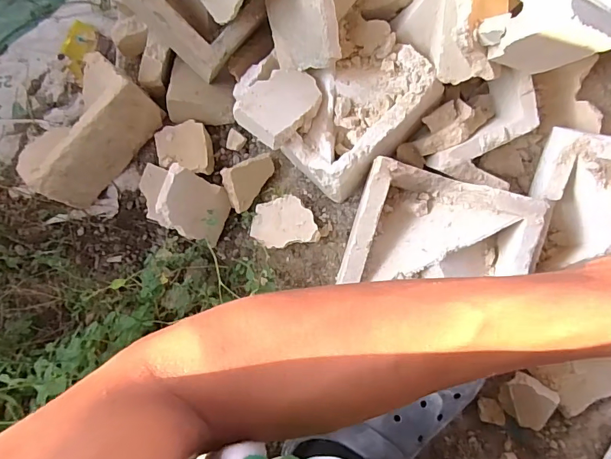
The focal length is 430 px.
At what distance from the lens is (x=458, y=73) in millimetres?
510

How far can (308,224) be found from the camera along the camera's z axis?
57.9 centimetres

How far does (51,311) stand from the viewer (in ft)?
2.146

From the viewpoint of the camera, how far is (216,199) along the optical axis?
0.596 metres

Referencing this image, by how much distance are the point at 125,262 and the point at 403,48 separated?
48.4 cm

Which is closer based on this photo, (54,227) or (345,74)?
(345,74)

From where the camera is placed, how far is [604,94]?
0.575 metres

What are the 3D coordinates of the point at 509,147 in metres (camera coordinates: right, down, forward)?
(0.282, -0.113, 0.599)

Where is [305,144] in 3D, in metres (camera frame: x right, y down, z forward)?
(0.000, -0.108, 0.551)

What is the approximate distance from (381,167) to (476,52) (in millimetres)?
164

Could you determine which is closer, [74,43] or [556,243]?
[556,243]

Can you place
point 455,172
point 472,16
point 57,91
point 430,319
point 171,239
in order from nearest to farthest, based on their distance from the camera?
point 430,319, point 472,16, point 455,172, point 171,239, point 57,91

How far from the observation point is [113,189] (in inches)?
26.55

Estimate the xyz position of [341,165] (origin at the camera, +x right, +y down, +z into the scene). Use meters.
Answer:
(0.043, -0.077, 0.524)

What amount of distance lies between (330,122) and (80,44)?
446mm

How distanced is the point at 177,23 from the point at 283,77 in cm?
14.2

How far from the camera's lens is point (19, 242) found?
65.8cm

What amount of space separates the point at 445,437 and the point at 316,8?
555mm

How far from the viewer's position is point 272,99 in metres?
0.528

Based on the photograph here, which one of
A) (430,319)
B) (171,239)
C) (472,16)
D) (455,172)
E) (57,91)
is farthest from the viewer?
(57,91)

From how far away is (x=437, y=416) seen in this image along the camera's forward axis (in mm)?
419

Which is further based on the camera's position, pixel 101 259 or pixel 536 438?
pixel 101 259

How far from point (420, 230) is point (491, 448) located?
29.7cm
